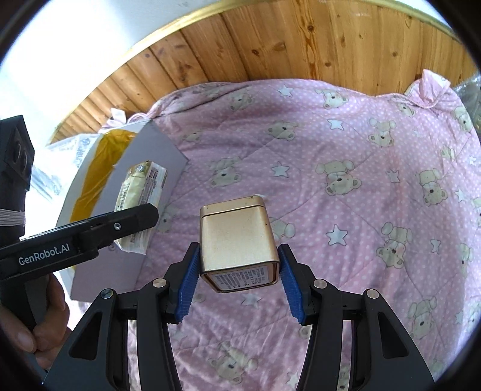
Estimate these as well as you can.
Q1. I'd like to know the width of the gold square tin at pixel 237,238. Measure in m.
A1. About 0.045 metres.

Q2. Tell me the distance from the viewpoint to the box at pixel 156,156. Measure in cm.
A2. I'd say 27.6 centimetres.

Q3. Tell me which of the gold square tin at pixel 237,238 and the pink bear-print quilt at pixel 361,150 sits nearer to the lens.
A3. The gold square tin is closest.

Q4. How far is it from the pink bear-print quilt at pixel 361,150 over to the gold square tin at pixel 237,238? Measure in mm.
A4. Approximately 245 millimetres.

